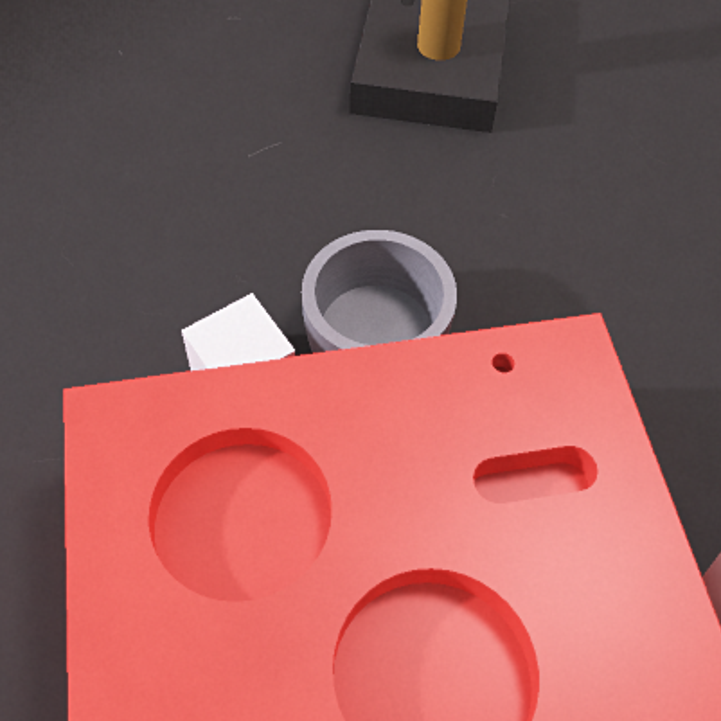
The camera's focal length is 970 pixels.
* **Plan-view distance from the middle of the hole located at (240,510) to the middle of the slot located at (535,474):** 8 cm
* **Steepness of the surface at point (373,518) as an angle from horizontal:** 0 degrees
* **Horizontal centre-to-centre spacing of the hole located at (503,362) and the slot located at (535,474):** 3 cm
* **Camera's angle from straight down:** 31 degrees
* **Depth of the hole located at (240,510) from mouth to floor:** 1 cm
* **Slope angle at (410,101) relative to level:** 90 degrees
